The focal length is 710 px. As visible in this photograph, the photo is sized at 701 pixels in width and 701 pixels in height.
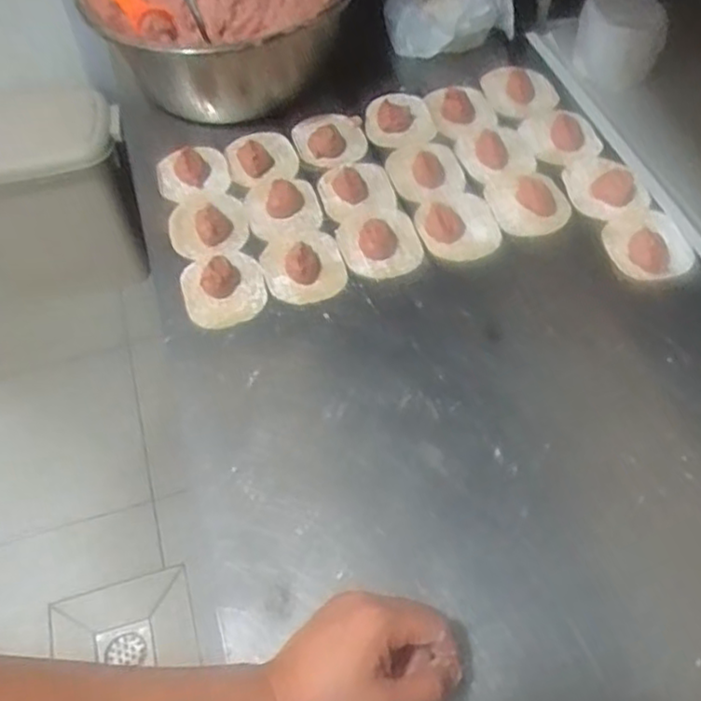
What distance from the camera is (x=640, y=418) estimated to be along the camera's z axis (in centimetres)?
55.2

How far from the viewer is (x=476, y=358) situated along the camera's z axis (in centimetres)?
59.1

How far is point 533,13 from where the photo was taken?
2.636 feet

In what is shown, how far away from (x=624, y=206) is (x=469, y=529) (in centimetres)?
35.2

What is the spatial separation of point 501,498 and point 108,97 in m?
1.203

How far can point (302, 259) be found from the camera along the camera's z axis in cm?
63.5

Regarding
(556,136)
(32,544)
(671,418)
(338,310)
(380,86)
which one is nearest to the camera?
(671,418)

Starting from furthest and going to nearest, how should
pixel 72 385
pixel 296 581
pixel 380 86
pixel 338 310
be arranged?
pixel 72 385 → pixel 380 86 → pixel 338 310 → pixel 296 581

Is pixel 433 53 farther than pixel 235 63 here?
Yes

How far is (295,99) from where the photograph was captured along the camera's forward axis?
0.742 metres

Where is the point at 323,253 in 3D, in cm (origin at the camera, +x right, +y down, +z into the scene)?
(-2.6, -9.1, 66.5)

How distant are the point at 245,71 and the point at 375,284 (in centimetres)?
24.9

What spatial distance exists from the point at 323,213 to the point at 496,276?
18.0 cm

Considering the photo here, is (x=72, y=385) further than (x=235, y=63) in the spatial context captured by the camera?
Yes

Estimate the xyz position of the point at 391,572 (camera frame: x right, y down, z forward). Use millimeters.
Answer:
(29, 155, 496)

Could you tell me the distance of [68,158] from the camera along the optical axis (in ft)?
4.761

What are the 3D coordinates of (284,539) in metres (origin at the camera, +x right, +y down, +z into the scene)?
(-0.048, 0.137, 0.516)

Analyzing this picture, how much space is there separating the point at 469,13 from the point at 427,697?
66.3 centimetres

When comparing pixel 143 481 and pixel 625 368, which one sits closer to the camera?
pixel 625 368

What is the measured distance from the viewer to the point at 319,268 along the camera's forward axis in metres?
0.645

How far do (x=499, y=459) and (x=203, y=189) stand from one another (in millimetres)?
407

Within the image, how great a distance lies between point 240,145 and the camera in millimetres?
744

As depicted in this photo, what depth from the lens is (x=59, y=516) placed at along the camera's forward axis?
143.4cm
